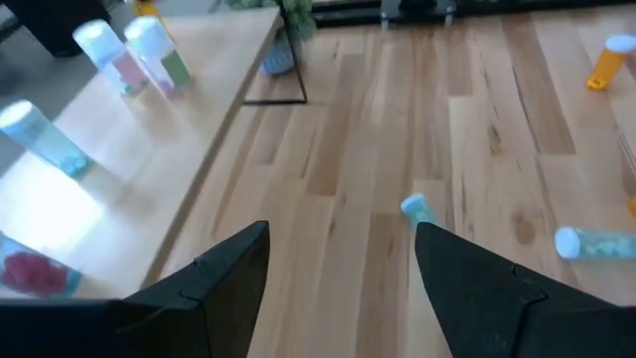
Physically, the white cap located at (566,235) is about 2.9 centimetres in length.
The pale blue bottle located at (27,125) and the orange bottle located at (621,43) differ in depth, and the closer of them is the pale blue bottle.
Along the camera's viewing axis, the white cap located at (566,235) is 28.7 centimetres out.
